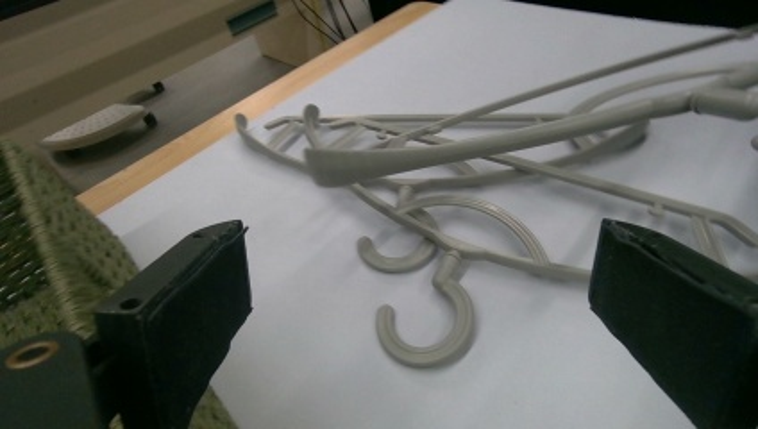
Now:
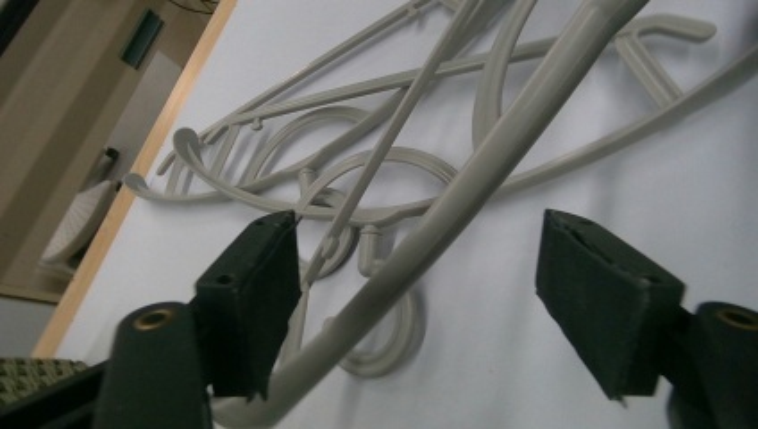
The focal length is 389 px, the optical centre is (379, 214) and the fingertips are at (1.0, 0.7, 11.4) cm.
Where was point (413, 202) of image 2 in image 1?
[499, 252]
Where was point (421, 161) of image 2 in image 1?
[518, 226]
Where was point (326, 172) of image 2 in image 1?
[425, 197]
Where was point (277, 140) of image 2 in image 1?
[394, 155]
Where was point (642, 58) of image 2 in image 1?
[709, 236]
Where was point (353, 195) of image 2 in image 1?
[442, 225]
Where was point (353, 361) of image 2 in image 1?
[394, 343]
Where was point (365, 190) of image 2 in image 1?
[460, 225]
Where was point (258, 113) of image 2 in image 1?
[387, 127]
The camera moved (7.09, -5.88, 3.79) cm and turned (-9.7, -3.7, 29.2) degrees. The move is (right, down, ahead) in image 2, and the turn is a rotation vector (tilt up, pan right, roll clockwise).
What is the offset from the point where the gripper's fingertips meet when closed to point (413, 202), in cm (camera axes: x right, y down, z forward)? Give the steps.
In image 1: (499, 252)
Lens distortion: small
Corrected for the turn = (499, 252) rotated by (9.7, 3.7, -29.2) degrees = (514, 117)
Disparity in x = 514 - 413 = 101 px
Pixels from centre = 514 - 379 = 135 px
Depth = (focal length × move right - pixels from centre × move ahead) / disparity = (389 × 7.09 - 135 × 3.79) / 101 = (2758.01 - 511.65) / 101 = 2246.36 / 101 = 22.2 cm
Right of the camera = (x - centre x) × depth / focal length = (413 - 379) × 22.2 / 389 = 1.9 cm
Down from the camera = (y - centre y) × depth / focal length = (202 - 214) × 22.2 / 389 = -0.7 cm
Offset = (right, down, depth) - fingertips = (1.9, -0.7, 22.2) - (1.0, 0.7, 11.4) = (0.9, -1.4, 10.8) cm
Between the fingers? no
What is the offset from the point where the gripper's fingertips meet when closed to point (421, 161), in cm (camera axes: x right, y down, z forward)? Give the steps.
In image 1: (518, 226)
Lens distortion: small
Corrected for the turn = (518, 226) rotated by (9.7, 3.7, -29.2) degrees = (520, 82)
Disparity in x = 520 - 421 = 99 px
Pixels from centre = 520 - 379 = 141 px
Depth = (focal length × move right - pixels from centre × move ahead) / disparity = (389 × 7.09 - 141 × 3.79) / 99 = (2758.01 - 534.39) / 99 = 2223.62 / 99 = 22.5 cm
Right of the camera = (x - centre x) × depth / focal length = (421 - 379) × 22.5 / 389 = 2.4 cm
Down from the camera = (y - centre y) × depth / focal length = (161 - 214) × 22.5 / 389 = -3.1 cm
Offset = (right, down, depth) - fingertips = (2.4, -3.1, 22.5) - (1.0, 0.7, 11.4) = (1.4, -3.8, 11.1) cm
Between the fingers? no
